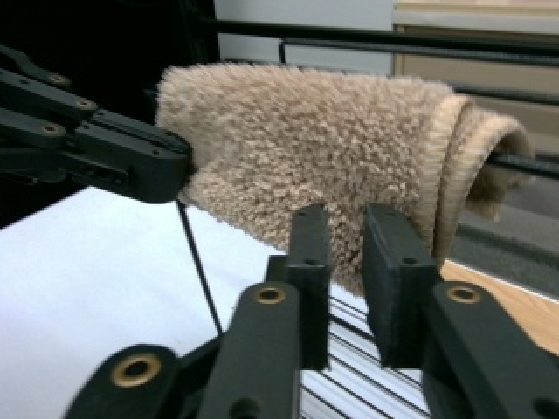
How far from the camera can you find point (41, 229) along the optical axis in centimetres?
57.5

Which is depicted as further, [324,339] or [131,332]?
[131,332]

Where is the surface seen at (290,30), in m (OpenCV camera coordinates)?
(0.037, -0.552, 1.166)

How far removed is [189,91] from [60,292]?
399 mm

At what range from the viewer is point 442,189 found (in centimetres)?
9.8

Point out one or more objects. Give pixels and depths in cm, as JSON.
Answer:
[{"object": "towel", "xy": [310, 149], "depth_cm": 12.7}]

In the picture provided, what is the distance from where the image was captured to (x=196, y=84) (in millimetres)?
161

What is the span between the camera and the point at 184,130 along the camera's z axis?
16.5cm

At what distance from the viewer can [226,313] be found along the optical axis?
0.407 metres

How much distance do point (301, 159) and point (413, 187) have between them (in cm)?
4.3

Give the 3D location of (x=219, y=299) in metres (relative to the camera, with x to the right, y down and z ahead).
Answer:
(-0.065, 0.099, 0.425)

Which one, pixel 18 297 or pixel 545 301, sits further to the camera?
pixel 18 297

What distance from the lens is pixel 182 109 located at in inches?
6.43

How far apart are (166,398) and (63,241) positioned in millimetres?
568

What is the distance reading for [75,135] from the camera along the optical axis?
145 mm

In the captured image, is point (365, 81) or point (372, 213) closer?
point (372, 213)

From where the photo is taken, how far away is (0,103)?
15.7 centimetres
